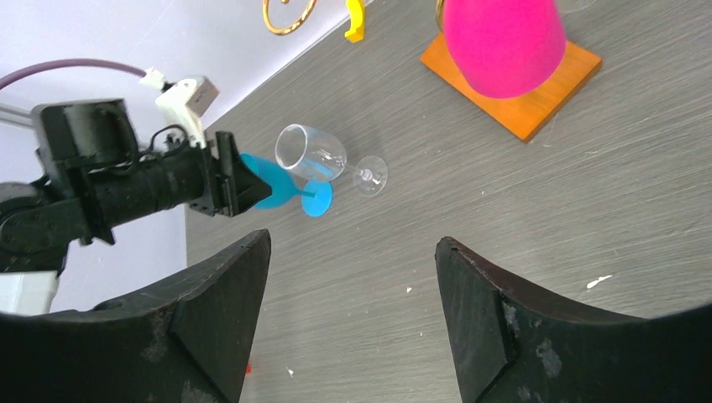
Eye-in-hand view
Horizontally, the pink cup at x=505, y=35 is offset from the gripper to the right.
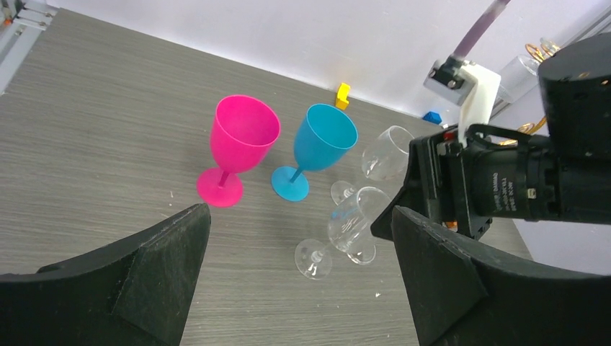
Horizontally, the pink plastic goblet at x=245, y=133 is offset from the gripper to the left.
